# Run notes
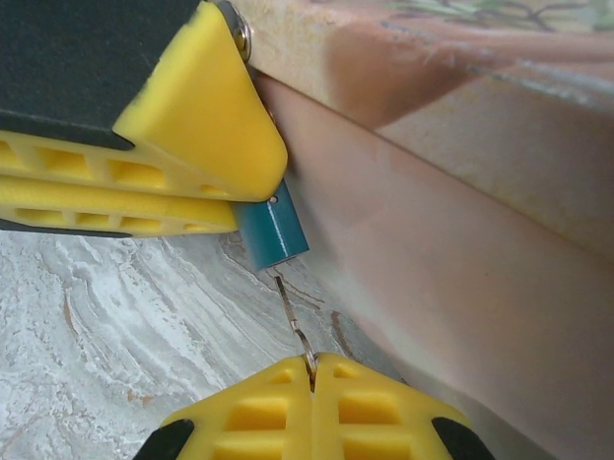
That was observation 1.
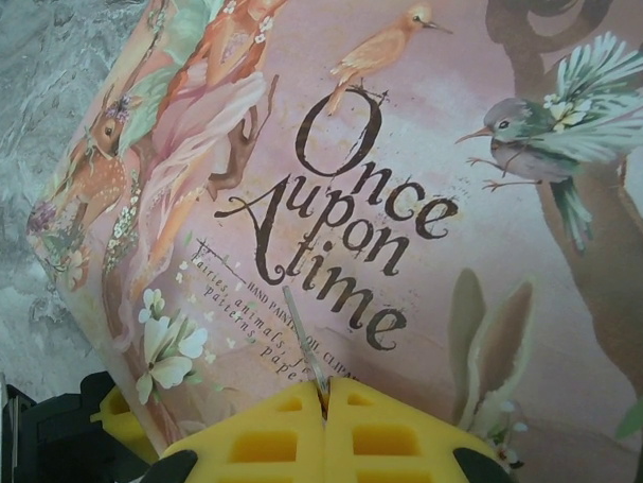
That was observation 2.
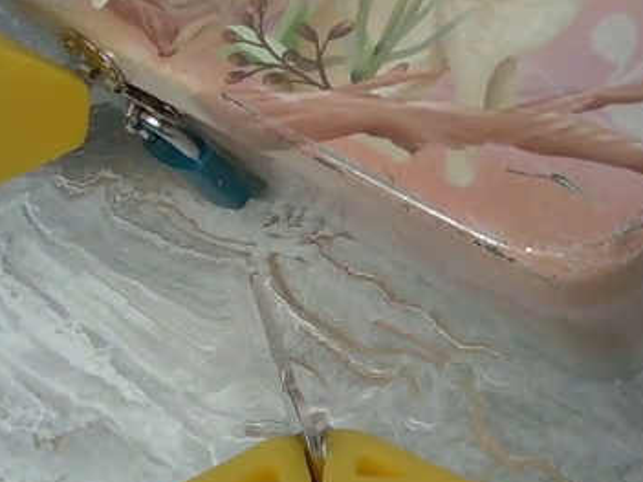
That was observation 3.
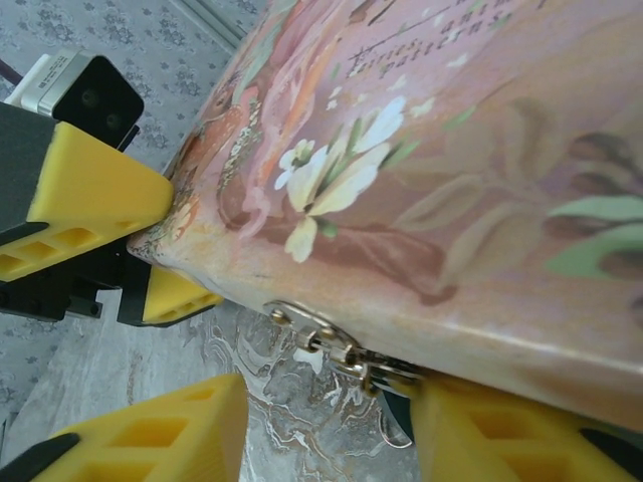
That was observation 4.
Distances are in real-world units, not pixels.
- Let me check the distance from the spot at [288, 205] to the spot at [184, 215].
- 2.2 inches
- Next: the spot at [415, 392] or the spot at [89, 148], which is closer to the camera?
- the spot at [415, 392]
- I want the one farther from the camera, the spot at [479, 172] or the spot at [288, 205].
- the spot at [288, 205]
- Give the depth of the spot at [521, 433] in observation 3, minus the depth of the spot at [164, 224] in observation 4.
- 1.5 inches
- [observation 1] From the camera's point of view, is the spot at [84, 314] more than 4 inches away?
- yes
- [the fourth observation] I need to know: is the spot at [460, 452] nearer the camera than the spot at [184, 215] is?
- yes
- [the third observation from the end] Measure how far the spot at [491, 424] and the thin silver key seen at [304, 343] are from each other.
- 1.8 inches
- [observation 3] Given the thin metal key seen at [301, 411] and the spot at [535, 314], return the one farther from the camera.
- the thin metal key seen at [301, 411]
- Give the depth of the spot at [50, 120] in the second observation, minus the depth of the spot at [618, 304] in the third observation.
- 12.4 inches
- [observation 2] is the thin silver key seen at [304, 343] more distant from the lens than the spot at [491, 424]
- yes
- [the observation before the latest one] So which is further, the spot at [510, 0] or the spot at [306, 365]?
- the spot at [306, 365]
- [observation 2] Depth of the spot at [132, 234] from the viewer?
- 5.8 inches
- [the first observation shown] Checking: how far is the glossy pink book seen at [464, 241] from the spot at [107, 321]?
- 6.9 inches
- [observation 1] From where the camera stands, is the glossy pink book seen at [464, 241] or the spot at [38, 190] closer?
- the glossy pink book seen at [464, 241]
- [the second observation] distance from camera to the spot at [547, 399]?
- 3.0 inches
